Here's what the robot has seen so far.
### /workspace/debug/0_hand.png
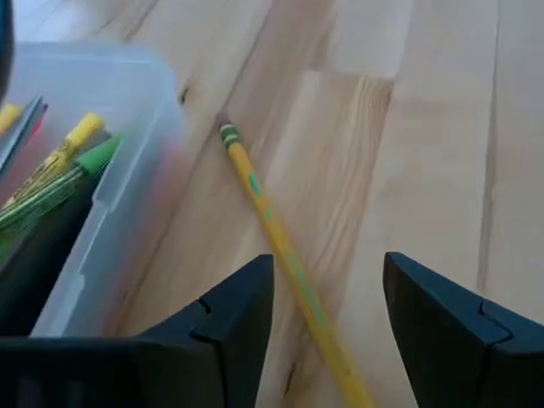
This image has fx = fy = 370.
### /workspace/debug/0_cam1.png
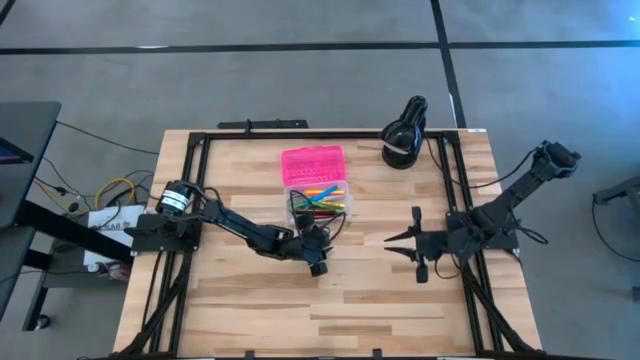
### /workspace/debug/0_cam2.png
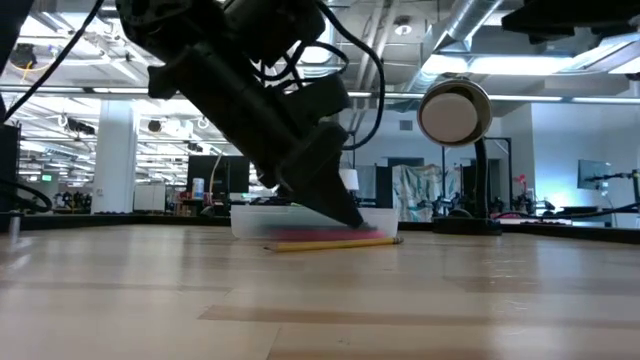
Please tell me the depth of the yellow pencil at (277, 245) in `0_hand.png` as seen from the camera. 143 millimetres.
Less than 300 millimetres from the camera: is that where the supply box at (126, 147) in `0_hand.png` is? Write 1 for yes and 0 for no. 1
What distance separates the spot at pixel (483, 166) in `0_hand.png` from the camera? 144 millimetres.
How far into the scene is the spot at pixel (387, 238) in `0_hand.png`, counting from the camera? 137 millimetres.
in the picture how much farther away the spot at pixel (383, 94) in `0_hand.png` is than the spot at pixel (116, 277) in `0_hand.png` 32 millimetres.
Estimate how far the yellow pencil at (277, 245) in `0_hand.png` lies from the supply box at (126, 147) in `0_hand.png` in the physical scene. 67 millimetres.
